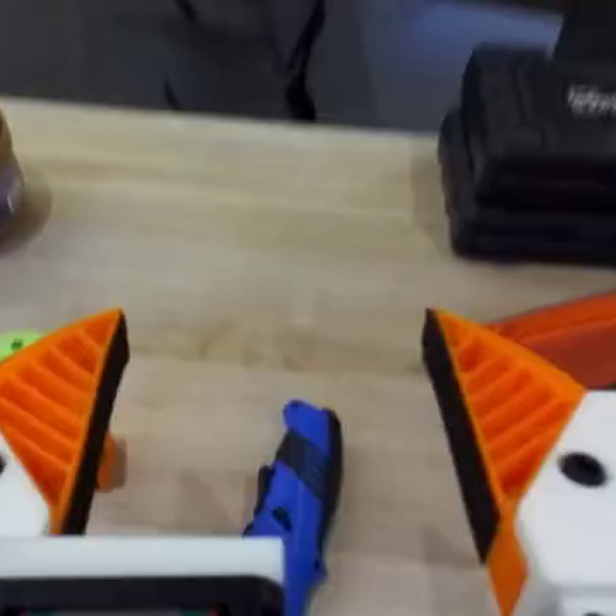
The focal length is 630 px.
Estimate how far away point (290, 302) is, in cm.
54.4
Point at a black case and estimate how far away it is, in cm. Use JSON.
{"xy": [592, 154], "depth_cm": 48.4}
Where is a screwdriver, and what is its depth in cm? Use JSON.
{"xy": [302, 488], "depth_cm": 41.0}
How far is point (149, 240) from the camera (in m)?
0.582
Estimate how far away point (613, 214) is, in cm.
52.5
